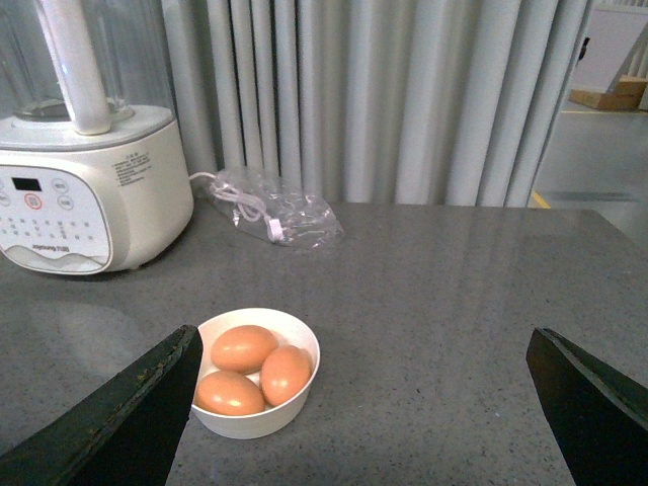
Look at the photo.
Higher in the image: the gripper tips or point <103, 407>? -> The gripper tips.
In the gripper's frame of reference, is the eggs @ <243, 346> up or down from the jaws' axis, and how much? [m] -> Down by 0.181m.
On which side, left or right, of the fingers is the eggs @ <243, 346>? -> Left.
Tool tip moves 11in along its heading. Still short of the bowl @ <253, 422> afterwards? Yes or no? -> No.
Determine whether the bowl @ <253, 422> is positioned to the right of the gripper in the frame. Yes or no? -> No.
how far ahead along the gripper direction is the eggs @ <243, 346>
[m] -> 0.185m.
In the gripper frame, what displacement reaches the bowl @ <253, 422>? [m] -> Left by 0.060m, down by 0.187m, forward by 0.114m.
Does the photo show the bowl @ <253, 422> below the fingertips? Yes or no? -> Yes.
